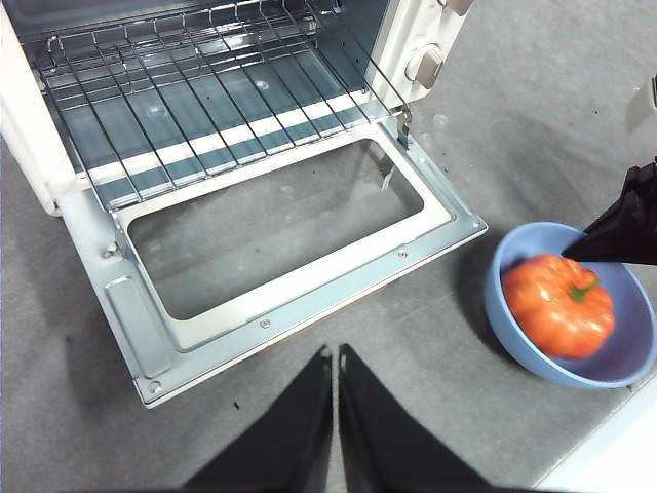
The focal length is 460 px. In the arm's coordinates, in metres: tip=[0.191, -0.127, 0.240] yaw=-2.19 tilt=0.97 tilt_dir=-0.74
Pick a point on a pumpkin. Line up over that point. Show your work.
Pumpkin: at (554, 302)
Going straight down, the gripper lands at: (282, 486)
Offset right in the picture ≈ 0.198 m
Offset up in the picture ≈ 0.123 m
Picture right, in the arm's axes = (cos(yaw), sin(yaw)) = (cos(-2.19), sin(-2.19)) = (-0.580, -0.814)
Picture up, in the arm's axes = (-sin(yaw), cos(yaw)) = (0.814, -0.580)
Move = offset right × picture right + offset up × picture up = 0.198 × (-0.580, -0.814) + 0.123 × (0.814, -0.580) = (-0.015, -0.233) m
New position = tip + move = (0.191, -0.127) + (-0.015, -0.233) = (0.176, -0.360) m
Length of the move = √((-0.015)² + (-0.233)²) = 0.233 m
Lined up before the move (within 0.02 m)? 0.233 ≥ 0.02, so no
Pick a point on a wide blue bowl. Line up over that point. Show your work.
Wide blue bowl: at (512, 258)
Going straight down, the gripper lands at: (282, 486)
Offset right in the picture ≈ 0.189 m
Offset up in the picture ≈ 0.179 m
Picture right, in the arm's axes = (cos(yaw), sin(yaw)) = (cos(-2.19), sin(-2.19)) = (-0.580, -0.814)
Picture up, in the arm's axes = (-sin(yaw), cos(yaw)) = (0.814, -0.580)
Move = offset right × picture right + offset up × picture up = 0.189 × (-0.580, -0.814) + 0.179 × (0.814, -0.580) = (0.036, -0.258) m
New position = tip + move = (0.191, -0.127) + (0.036, -0.258) = (0.227, -0.385) m
Length of the move = √(0.036² + (-0.258)²) = 0.260 m
Lined up before the move (within 0.02 m)? 0.260 ≥ 0.02, so no
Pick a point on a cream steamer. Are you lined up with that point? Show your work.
Cream steamer: at (421, 42)
Going straight down, the gripper lands at: (282, 486)
Offset right in the picture ≈ 0.094 m
Offset up in the picture ≈ 0.333 m
Picture right, in the arm's axes = (cos(yaw), sin(yaw)) = (cos(-2.19), sin(-2.19)) = (-0.580, -0.814)
Picture up, in the arm's axes = (-sin(yaw), cos(yaw)) = (0.814, -0.580)
Move = offset right × picture right + offset up × picture up = 0.094 × (-0.580, -0.814) + 0.333 × (0.814, -0.580) = (0.217, -0.270) m
New position = tip + move = (0.191, -0.127) + (0.217, -0.270) = (0.408, -0.397) m
Length of the move = √(0.217² + (-0.270)²) = 0.346 m
Lined up (within 0.02 m)? 0.346 ≥ 0.02, so no
